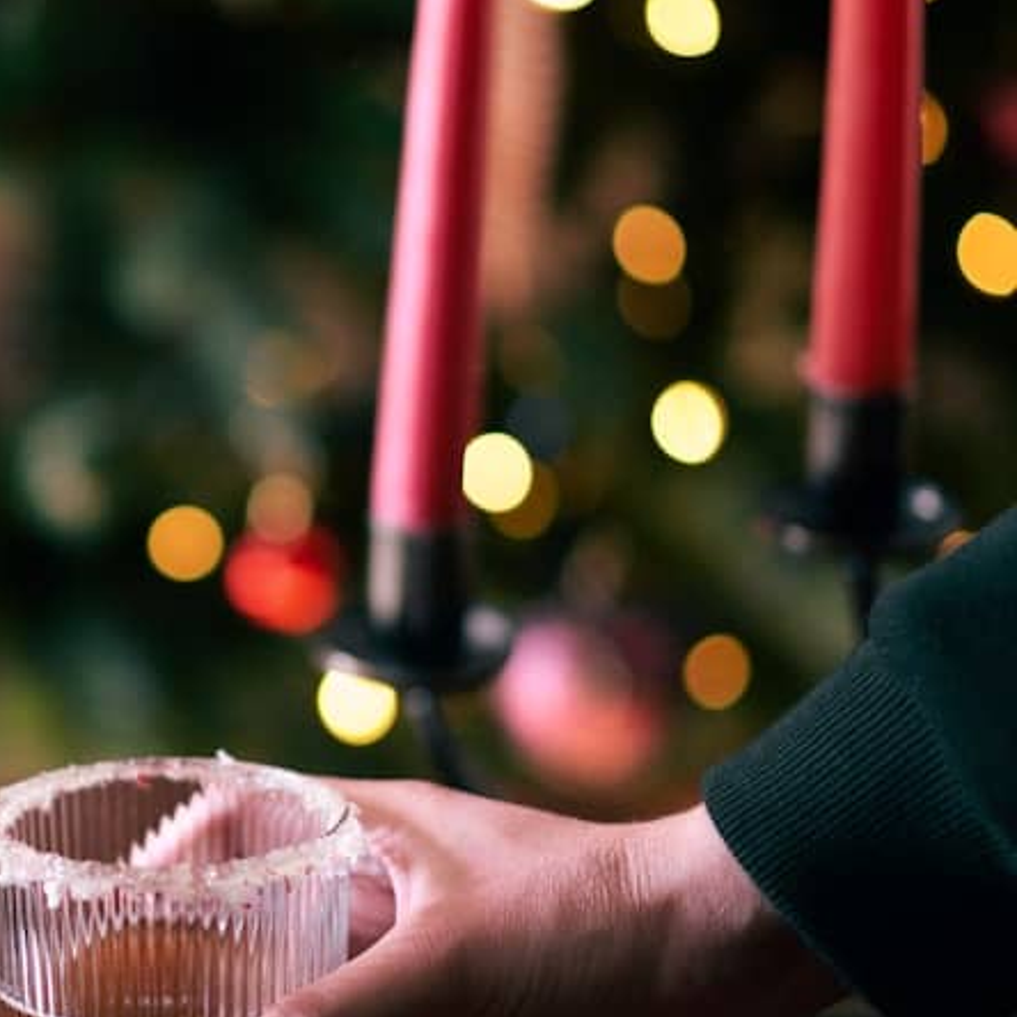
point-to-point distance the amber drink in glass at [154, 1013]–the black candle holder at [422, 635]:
4 inches
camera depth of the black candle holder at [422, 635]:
35 inches
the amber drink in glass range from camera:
32 inches
